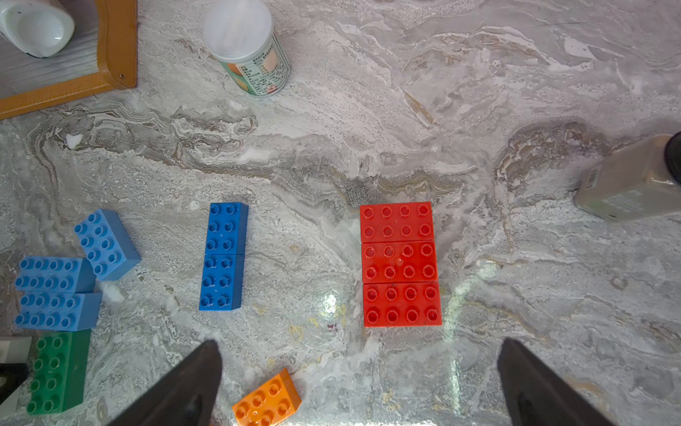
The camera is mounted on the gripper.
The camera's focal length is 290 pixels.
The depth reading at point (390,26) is 13.0 inches.
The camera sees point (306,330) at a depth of 11.3 inches.
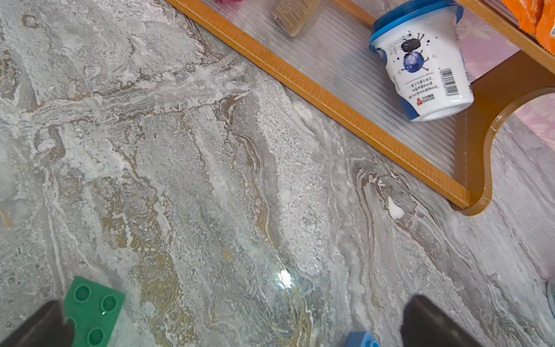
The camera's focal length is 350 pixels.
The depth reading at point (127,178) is 10.0 inches.
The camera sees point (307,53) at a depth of 15.6 inches.
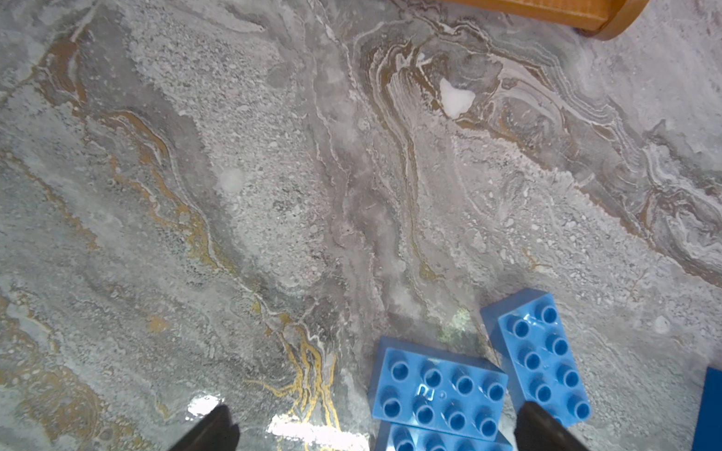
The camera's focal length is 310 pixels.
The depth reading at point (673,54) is 7.3 inches.
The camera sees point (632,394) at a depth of 6.8 inches.
